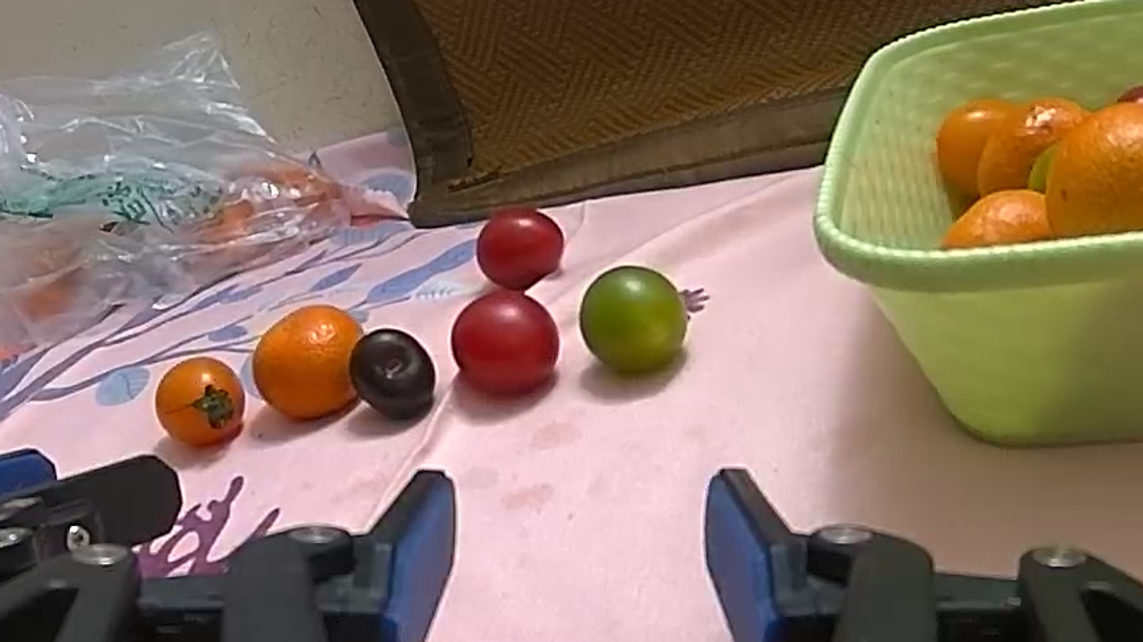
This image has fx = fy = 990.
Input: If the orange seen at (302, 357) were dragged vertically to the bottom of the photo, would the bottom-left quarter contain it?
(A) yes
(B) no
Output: (A) yes
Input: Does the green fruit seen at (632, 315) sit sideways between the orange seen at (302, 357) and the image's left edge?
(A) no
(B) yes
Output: (A) no
